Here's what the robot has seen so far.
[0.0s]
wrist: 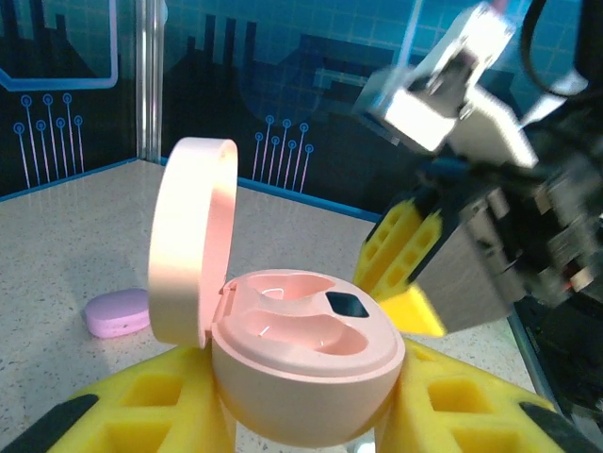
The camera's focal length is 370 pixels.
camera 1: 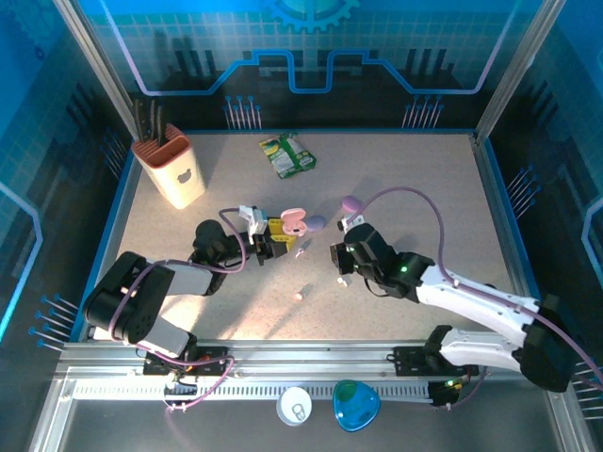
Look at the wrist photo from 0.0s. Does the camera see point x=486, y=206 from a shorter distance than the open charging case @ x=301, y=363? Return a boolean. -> false
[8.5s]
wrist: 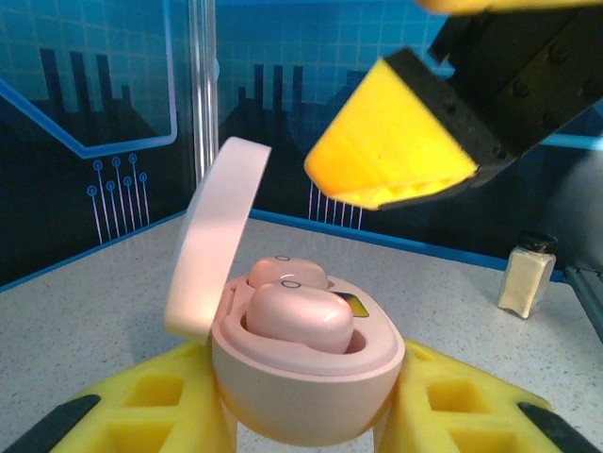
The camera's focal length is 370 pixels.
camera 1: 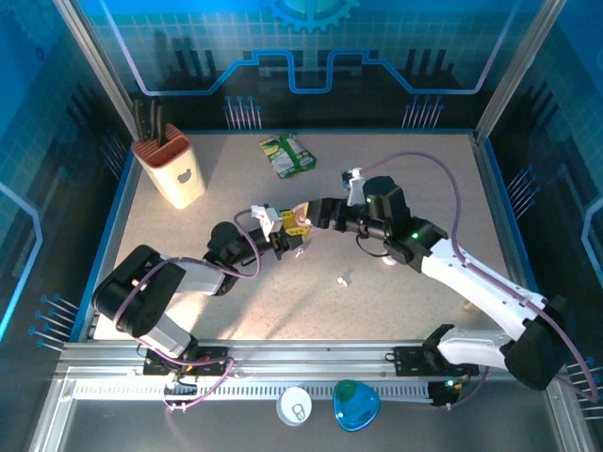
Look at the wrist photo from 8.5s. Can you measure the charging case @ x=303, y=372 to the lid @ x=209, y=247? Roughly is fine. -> 25 mm
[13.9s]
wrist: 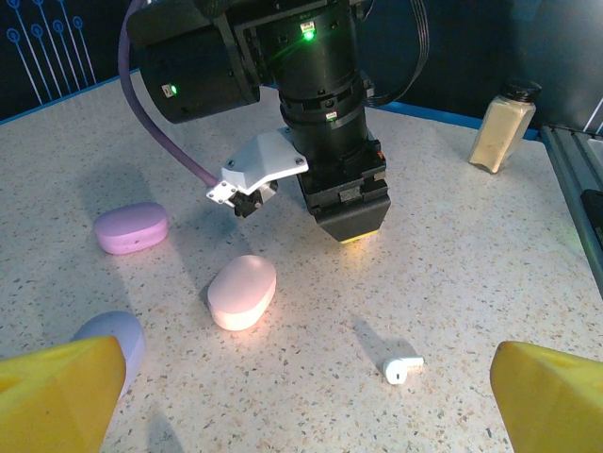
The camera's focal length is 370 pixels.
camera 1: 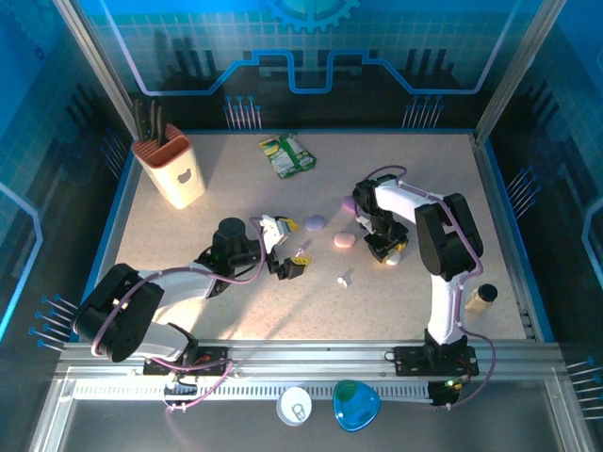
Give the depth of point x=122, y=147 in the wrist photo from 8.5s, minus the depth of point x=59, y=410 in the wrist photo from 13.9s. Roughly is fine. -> 575 mm
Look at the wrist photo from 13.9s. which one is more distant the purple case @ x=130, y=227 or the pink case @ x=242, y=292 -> the purple case
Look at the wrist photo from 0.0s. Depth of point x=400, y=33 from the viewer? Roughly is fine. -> 629 mm
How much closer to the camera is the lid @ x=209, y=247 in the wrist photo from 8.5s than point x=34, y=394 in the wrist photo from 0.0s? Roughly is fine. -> 207 mm
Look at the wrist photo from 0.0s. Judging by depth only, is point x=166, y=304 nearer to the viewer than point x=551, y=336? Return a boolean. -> true
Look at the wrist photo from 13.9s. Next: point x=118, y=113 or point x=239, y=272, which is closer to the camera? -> point x=239, y=272
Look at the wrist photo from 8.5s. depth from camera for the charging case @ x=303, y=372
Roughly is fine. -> 59 mm
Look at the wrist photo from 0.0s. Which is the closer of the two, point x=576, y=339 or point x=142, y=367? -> point x=142, y=367
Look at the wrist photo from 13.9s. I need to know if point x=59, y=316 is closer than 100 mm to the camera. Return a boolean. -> false
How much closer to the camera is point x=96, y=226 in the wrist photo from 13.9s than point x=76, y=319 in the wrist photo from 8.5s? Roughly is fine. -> 121 mm
